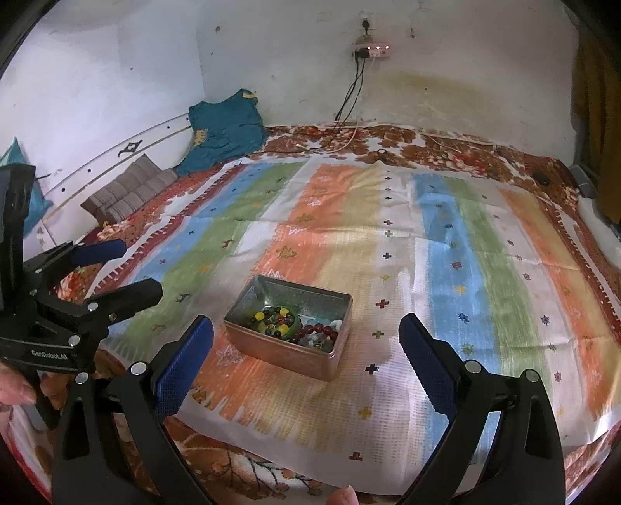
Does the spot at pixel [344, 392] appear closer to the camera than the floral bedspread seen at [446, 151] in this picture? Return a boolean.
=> True
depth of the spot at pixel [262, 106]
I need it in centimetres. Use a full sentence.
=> Looking through the camera, the spot at pixel [262, 106] is about 110.0 centimetres away.
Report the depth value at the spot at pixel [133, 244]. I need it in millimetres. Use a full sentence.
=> The camera sees the spot at pixel [133, 244] at a depth of 525 millimetres.
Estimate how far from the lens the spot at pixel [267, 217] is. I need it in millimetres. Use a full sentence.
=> Measured from the camera, the spot at pixel [267, 217] is 559 millimetres away.
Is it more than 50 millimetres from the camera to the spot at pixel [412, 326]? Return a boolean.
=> True
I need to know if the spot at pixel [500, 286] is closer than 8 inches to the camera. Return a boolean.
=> False
